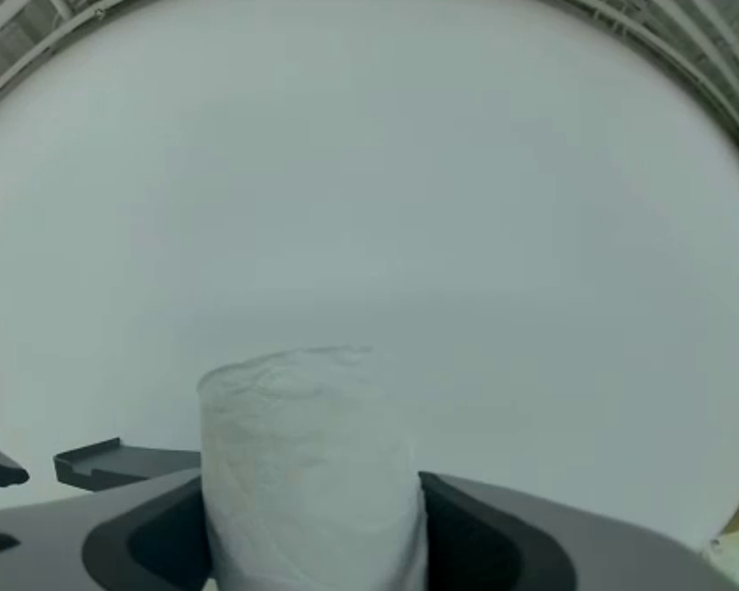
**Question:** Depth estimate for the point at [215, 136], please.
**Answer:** 27.3 cm.

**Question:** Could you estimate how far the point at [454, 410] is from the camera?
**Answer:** 22.4 cm.

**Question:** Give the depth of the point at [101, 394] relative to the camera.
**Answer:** 18.3 cm.

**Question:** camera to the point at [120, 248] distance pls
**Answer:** 22.6 cm.

